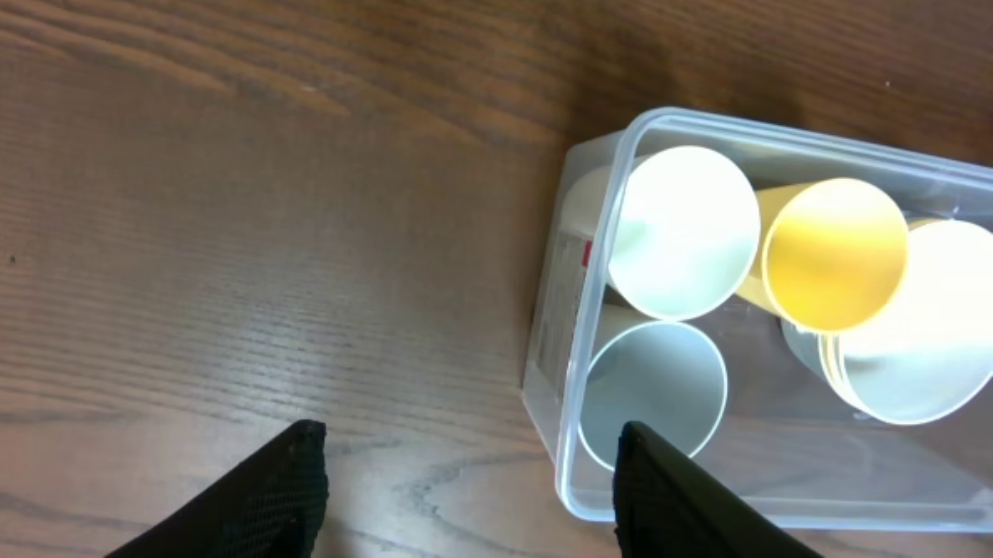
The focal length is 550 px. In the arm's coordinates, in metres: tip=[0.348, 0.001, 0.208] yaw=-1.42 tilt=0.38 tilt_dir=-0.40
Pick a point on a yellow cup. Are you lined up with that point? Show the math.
Yellow cup: at (823, 279)
Spot straight below the gripper: (382, 264)
Error right in the picture ≈ 0.222 m
Error up in the picture ≈ 0.001 m
Picture right, in the arm's axes = (cos(yaw), sin(yaw)) = (cos(-1.42), sin(-1.42)) = (0.150, -0.989)
Picture up, in the arm's axes = (-sin(yaw), cos(yaw)) = (0.989, 0.150)
Move = error right · picture right + error up · picture up = 0.222 · (0.150, -0.989) + 0.001 · (0.989, 0.150) = (0.034, -0.219) m
Target = tip + move = (0.348, 0.001) + (0.034, -0.219) = (0.382, -0.218) m
Length of the move = √(0.034² + (-0.219)²) = 0.222 m
Lined up (within 0.02 m)? 0.222 ≥ 0.02, so no
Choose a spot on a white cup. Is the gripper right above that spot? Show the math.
White cup: at (656, 373)
Spot straight below the gripper: (382, 264)
Error right in the picture ≈ 0.144 m
Error up in the picture ≈ -0.054 m
Picture right, in the arm's axes = (cos(yaw), sin(yaw)) = (cos(-1.42), sin(-1.42)) = (0.150, -0.989)
Picture up, in the arm's axes = (-sin(yaw), cos(yaw)) = (0.989, 0.150)
Move = error right · picture right + error up · picture up = 0.144 · (0.150, -0.989) + (-0.054) · (0.989, 0.150) = (-0.032, -0.151) m
Target = tip + move = (0.348, 0.001) + (-0.032, -0.151) = (0.316, -0.150) m
Length of the move = √((-0.032)² + (-0.151)²) = 0.154 m
Lined up (within 0.02 m)? 0.154 ≥ 0.02, so no
